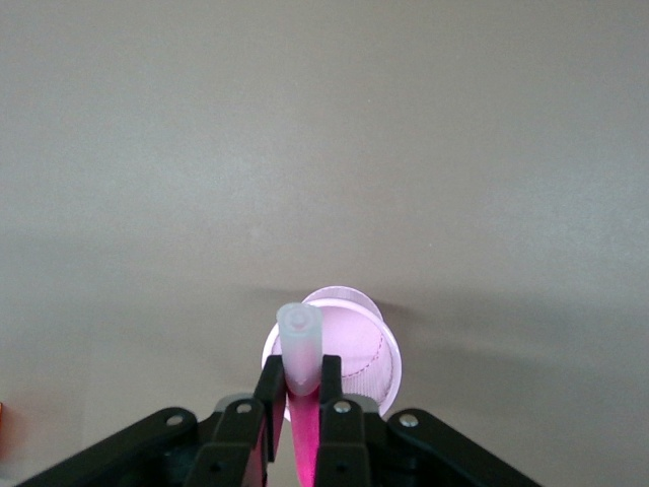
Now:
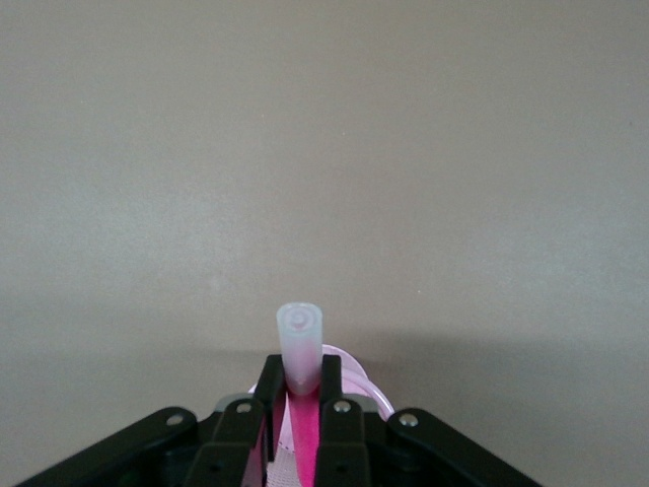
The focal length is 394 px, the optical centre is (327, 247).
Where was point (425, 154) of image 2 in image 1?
[443, 120]
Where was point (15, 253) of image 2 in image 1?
[95, 203]
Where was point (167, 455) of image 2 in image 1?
on the gripper
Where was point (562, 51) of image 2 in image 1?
[589, 14]
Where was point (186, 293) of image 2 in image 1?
[231, 240]
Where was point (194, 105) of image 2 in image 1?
[236, 74]
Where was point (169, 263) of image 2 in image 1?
[217, 214]
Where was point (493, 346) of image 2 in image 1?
[494, 294]
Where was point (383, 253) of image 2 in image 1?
[400, 210]
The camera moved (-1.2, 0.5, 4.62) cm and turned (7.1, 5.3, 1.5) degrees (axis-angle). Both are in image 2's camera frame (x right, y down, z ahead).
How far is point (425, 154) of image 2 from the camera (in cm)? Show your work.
Same point in image 1: (443, 120)
Lens distortion: small
With the camera's turn undone = (443, 120) rotated by (-7.1, -5.3, -1.5) degrees = (399, 172)
Disparity in x = 399 - 425 = -26 px
Pixels from centre = 399 - 327 = 72 px
Depth = (focal length * move right - pixels from centre * move ahead) / disparity = (394 * (-1.2) - 72 * 4.62) / (-26) = (-472.8 - 332.64) / (-26) = -805.44 / (-26) = 31.0 cm
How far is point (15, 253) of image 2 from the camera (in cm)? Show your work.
Same point in image 1: (95, 203)
Lens distortion: small
With the camera's turn undone = (95, 203) rotated by (-7.1, -5.3, -1.5) degrees = (44, 258)
Disparity in x = 44 - 15 = 29 px
Pixels from centre = 44 - 327 = -283 px
Depth = (focal length * move right - pixels from centre * move ahead) / disparity = (394 * (-1.2) - (-283) * 4.62) / 29 = (-472.8 - (-1307.46)) / 29 = 834.66 / 29 = 28.8 cm
